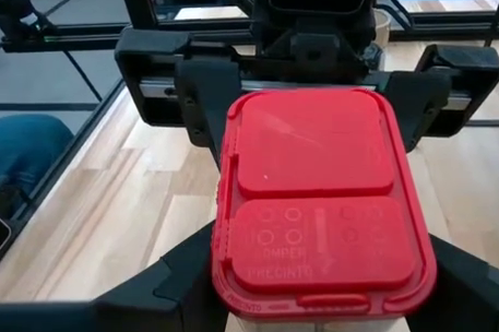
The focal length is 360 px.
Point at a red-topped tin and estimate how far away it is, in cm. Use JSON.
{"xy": [321, 250], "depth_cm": 7.5}
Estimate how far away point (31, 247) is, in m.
0.331
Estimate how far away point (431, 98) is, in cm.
15.8
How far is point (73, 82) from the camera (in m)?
2.024
